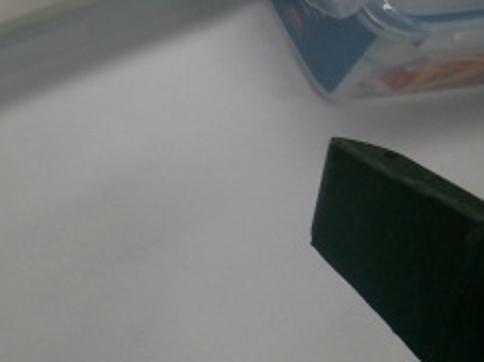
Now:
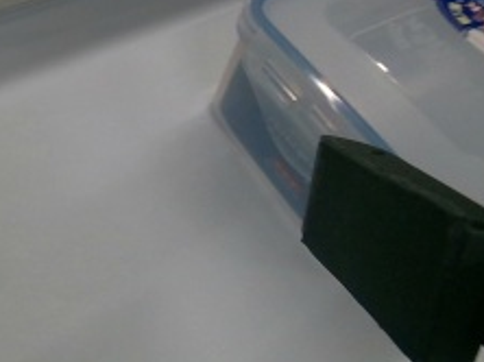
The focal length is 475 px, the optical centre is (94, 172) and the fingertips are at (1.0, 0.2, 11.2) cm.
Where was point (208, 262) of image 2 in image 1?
[215, 267]
